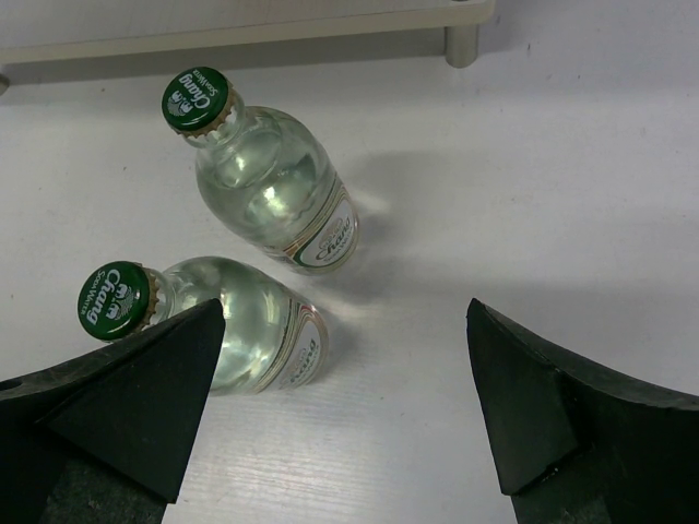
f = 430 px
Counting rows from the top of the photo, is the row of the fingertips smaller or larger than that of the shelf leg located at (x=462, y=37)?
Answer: The row number is larger for the fingertips.
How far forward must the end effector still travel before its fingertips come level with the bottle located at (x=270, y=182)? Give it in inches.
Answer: 2.5 in ahead.
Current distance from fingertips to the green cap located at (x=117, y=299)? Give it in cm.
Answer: About 7.4 cm.
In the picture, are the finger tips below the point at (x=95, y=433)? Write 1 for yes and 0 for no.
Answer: 0.
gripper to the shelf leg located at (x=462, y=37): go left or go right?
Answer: Hmm, right.
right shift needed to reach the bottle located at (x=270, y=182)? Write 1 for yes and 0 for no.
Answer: 0
